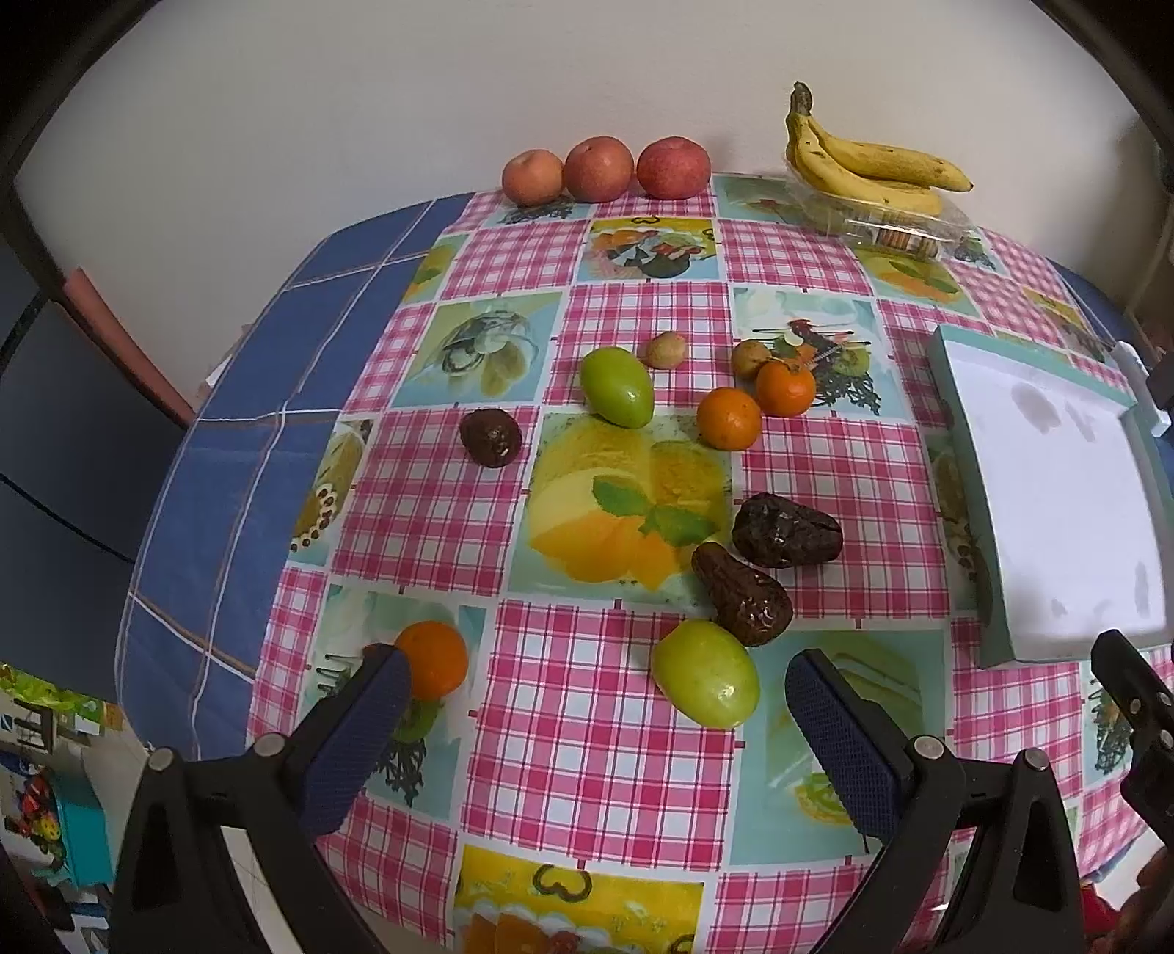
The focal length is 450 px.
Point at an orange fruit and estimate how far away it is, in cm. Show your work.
Position in the image: (727, 412)
Edge pixels: (728, 387), (728, 450)
Size in the image = 450 - 387 = 63 px
True size ~ 3.4 cm
Depth = focal length * true size / size in the image = 450 * 3.4 / 63 = 24.3 cm
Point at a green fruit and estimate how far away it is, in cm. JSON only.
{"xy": [706, 674], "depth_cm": 16.5}
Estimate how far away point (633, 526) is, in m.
0.235
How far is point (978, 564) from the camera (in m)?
0.185
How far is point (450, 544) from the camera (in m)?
0.246
